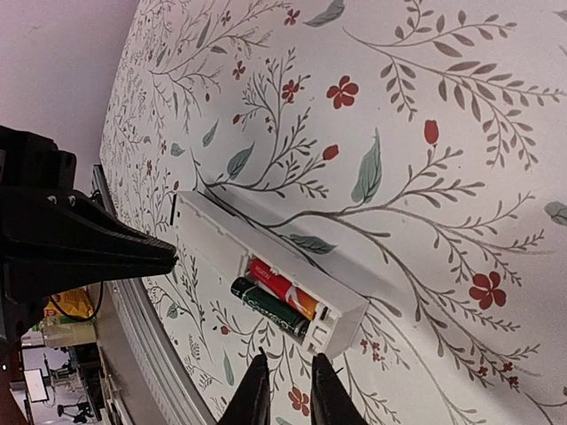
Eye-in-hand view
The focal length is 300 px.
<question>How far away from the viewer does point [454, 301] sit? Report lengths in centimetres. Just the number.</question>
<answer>9.6</answer>
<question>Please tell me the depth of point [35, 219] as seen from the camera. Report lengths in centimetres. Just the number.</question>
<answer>9.2</answer>
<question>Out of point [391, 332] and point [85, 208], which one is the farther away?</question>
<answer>point [85, 208]</answer>
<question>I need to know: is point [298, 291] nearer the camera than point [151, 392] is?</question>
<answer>yes</answer>
